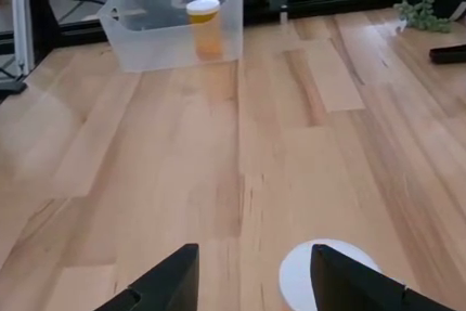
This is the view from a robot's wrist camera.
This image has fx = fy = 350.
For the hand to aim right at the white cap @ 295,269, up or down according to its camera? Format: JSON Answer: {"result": "down"}
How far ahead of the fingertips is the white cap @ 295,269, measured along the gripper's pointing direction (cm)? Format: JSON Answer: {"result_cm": 4.4}
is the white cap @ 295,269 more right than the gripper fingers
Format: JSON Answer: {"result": true}
